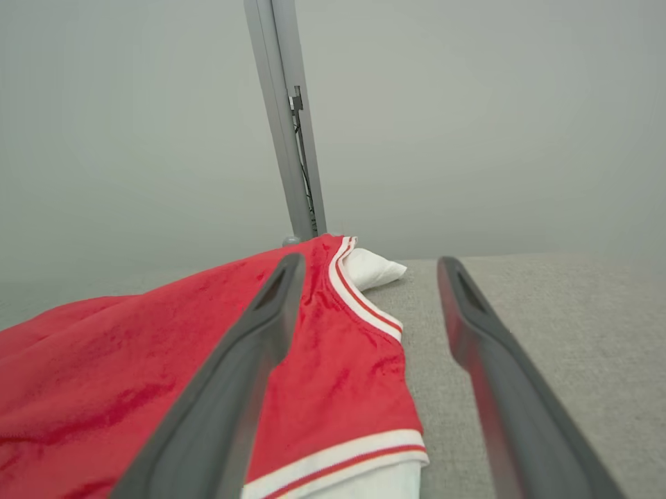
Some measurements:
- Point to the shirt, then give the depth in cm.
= (105, 375), 21.9 cm
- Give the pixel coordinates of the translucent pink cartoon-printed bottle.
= can't see any translucent pink cartoon-printed bottle
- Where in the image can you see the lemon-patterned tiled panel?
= lemon-patterned tiled panel not visible
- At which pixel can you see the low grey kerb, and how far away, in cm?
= can't see any low grey kerb
